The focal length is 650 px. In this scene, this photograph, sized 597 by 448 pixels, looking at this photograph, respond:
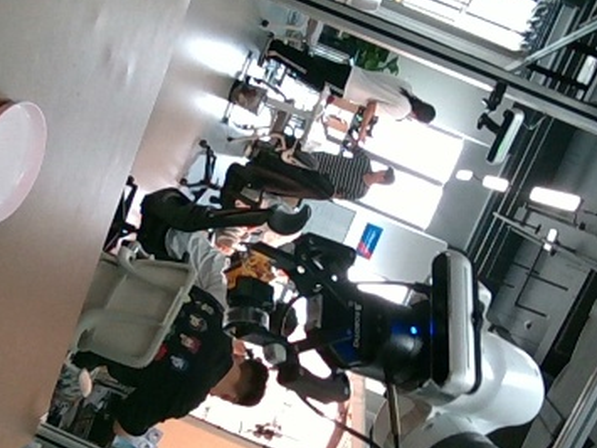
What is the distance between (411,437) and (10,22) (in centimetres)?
69.5

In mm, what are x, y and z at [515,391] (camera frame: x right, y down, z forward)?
(207, 161, 624)

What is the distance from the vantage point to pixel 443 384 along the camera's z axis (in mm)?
548

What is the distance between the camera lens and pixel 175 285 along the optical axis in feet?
7.667

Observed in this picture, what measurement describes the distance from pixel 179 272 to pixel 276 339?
71.31 inches

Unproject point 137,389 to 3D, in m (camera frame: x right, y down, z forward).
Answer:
(-0.590, 0.605, 2.308)

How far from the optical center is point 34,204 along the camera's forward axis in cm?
108.7

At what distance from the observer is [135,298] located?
228.6 centimetres

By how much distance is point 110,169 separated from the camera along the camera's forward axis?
1384mm

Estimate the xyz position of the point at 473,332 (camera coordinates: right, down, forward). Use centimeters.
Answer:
(14.9, 9.4, 56.1)

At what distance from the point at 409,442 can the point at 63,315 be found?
1048 millimetres

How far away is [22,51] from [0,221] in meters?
0.255

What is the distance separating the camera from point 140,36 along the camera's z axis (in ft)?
4.147

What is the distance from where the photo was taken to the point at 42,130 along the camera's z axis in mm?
998

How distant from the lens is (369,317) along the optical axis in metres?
0.561

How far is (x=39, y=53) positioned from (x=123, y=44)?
302 mm

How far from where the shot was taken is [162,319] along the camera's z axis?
226.7 cm
